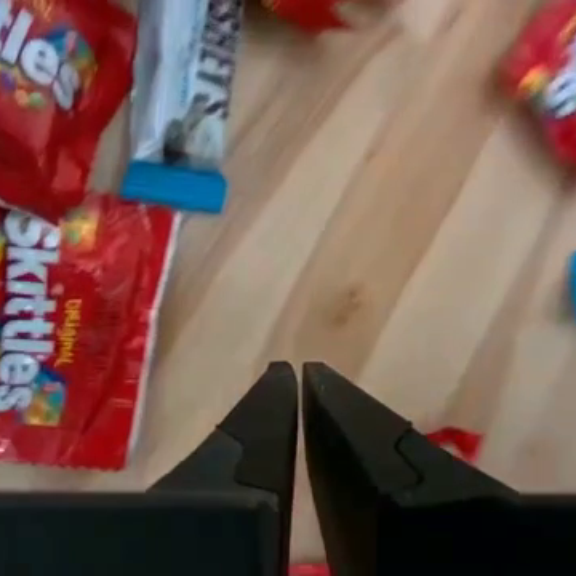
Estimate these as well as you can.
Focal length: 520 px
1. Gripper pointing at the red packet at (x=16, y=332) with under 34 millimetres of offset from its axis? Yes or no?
No
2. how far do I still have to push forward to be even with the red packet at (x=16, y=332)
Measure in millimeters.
The red packet at (x=16, y=332) is 41 millimetres ahead.
